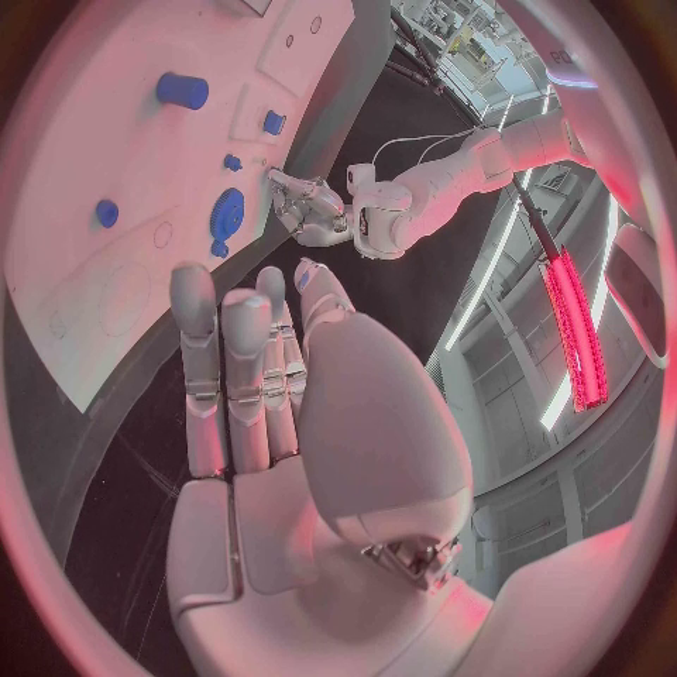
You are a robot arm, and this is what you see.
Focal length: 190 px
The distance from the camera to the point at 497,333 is eighty-six inches.
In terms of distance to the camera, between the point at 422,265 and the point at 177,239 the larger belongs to the point at 422,265.
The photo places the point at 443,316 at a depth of forty-eight inches.
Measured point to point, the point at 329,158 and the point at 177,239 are twenty-two inches apart.
